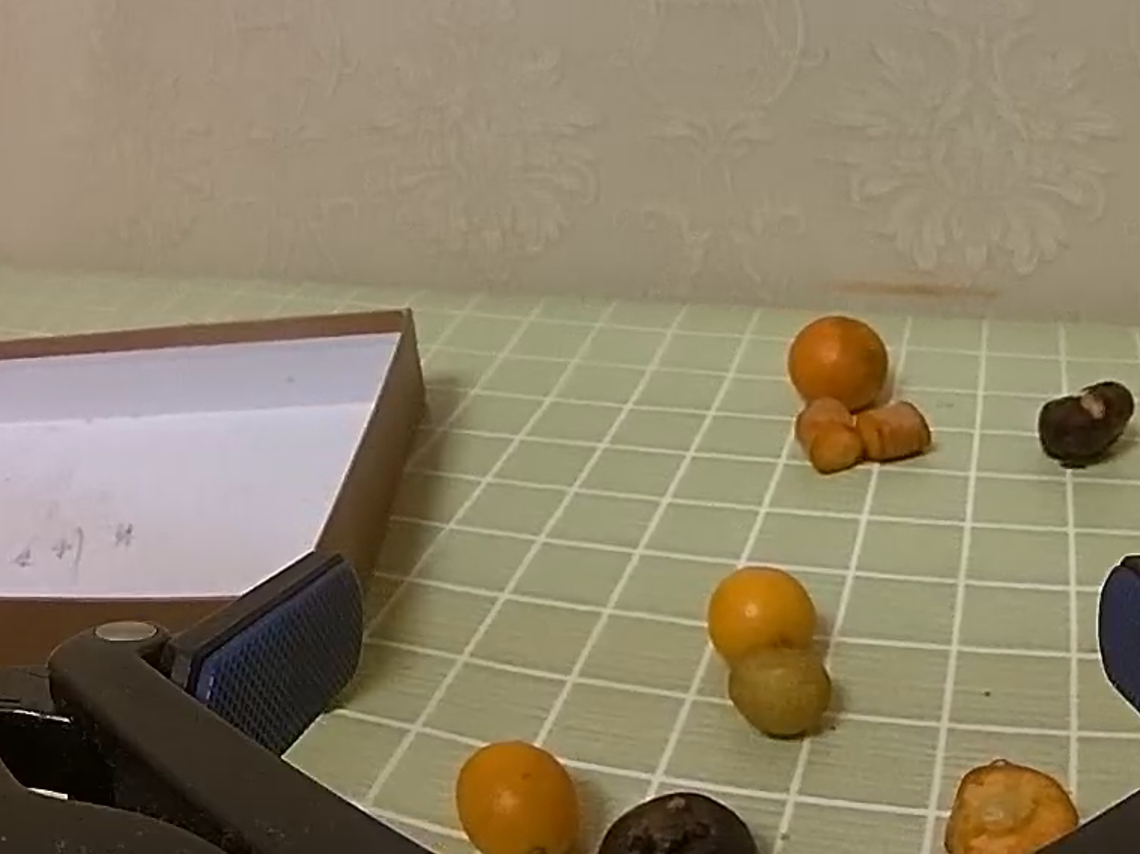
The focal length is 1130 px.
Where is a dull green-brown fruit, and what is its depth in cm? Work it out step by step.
Location: (781, 689)
Edge pixels: (728, 692), (830, 692)
Apparent size = 830 - 728 = 102 px
Actual size ≈ 2.8 cm
Distance from the camera = focal length × actual size / apparent size = 1130 × 2.8 / 102 = 31.0 cm
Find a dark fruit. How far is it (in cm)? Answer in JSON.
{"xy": [673, 832], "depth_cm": 23.9}
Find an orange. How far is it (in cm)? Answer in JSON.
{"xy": [513, 797], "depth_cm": 25.1}
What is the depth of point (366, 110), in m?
0.616
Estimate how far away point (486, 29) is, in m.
0.583
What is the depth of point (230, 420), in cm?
48.6
